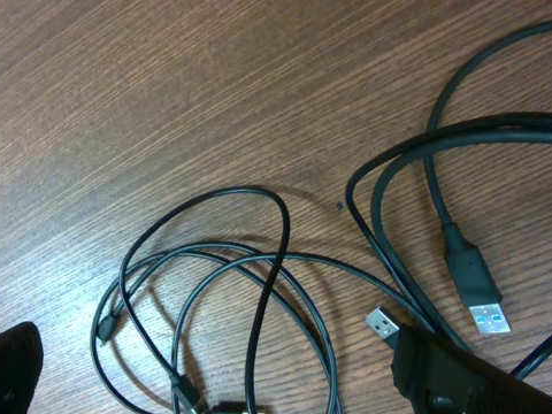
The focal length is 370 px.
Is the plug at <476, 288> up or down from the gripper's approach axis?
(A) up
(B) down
(B)
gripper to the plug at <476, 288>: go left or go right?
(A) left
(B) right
(B)
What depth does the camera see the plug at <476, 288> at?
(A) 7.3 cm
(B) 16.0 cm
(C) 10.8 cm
(B)
